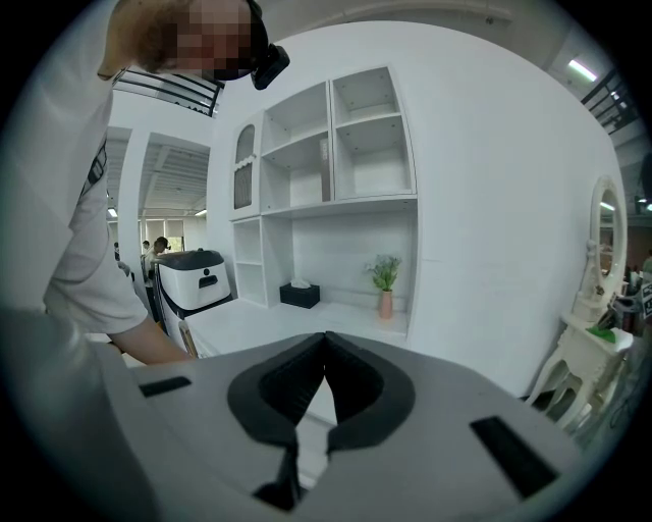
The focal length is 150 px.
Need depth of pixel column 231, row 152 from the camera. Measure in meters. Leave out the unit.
0.768
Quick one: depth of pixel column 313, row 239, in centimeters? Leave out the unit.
88.1
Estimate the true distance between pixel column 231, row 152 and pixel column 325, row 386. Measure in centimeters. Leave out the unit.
125.1
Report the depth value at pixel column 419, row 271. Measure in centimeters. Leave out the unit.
44.9
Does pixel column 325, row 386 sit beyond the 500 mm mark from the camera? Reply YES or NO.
NO
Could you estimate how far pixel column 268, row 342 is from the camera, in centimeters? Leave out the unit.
52.1
